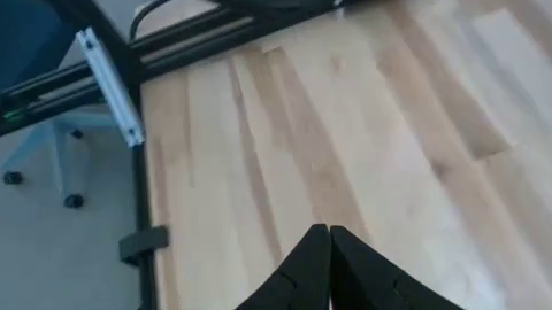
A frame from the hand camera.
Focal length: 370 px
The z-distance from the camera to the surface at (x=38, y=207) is 1644 mm.
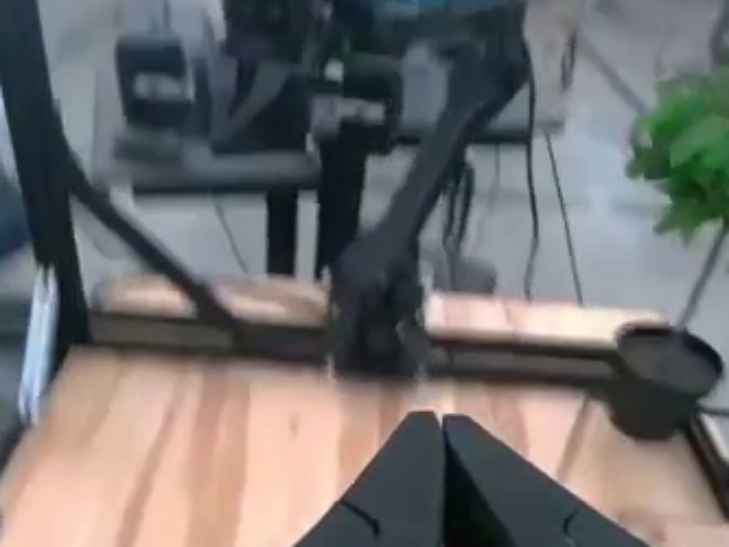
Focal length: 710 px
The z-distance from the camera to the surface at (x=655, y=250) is 3076 mm.
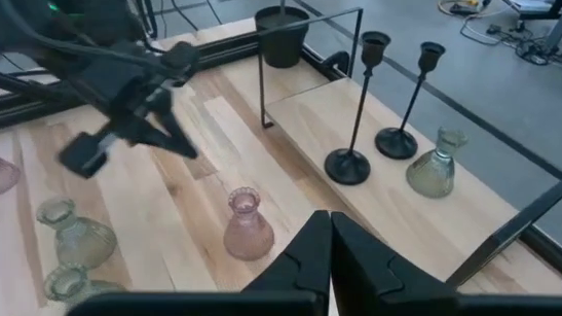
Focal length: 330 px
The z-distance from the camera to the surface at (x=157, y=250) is 457 mm.
